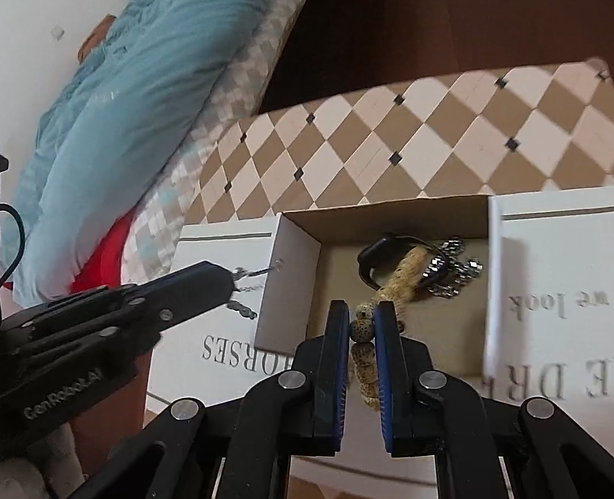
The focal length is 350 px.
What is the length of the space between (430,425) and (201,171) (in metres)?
0.526

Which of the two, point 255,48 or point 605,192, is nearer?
point 605,192

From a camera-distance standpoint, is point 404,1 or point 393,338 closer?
point 393,338

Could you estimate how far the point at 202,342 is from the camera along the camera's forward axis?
0.400 meters

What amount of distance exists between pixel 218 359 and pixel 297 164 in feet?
0.813

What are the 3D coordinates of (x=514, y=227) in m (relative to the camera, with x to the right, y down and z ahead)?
(0.171, -0.016, 0.253)

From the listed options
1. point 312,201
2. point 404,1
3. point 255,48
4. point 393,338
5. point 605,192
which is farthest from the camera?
point 404,1

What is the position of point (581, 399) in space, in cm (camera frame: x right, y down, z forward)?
(19.3, 11.7, 17.9)

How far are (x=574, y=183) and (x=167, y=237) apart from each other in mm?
522

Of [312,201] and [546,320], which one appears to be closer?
[546,320]

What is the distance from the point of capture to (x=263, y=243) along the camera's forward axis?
39.9 cm

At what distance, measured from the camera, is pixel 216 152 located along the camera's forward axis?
1.730 ft

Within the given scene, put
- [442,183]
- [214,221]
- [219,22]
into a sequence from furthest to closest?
[219,22], [214,221], [442,183]

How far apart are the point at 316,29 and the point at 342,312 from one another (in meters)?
1.598

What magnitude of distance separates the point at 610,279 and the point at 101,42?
2061 millimetres

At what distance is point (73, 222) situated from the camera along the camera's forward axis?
0.463m

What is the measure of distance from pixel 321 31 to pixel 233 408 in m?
1.596

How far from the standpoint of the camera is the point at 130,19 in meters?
1.309

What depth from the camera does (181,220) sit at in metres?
0.519

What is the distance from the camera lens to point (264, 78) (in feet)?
2.108

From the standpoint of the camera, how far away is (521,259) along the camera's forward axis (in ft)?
0.792

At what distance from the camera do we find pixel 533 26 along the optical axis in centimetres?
77.7

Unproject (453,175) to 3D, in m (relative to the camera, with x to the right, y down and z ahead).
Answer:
(0.135, -0.069, 0.300)
